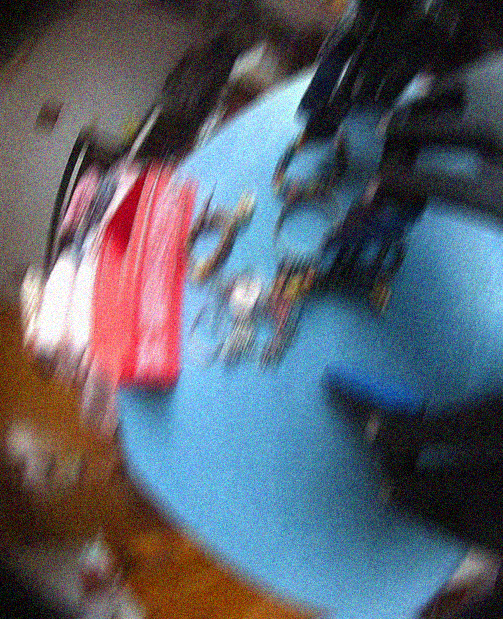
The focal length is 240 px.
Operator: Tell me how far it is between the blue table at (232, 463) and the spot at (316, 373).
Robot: roughly 11.5 centimeters
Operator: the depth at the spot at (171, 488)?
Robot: 24.0 centimeters.
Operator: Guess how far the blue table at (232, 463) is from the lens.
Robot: It's about 16.8 centimeters away.
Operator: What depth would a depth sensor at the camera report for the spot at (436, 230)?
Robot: About 9.1 centimeters from the camera.
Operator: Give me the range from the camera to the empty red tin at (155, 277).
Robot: I'd say 21.8 centimeters.
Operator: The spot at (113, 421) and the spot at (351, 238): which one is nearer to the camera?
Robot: The spot at (351, 238) is nearer the lens.
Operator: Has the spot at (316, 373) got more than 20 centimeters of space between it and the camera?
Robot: no
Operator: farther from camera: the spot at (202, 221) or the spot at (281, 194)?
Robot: Looks like the spot at (202, 221).
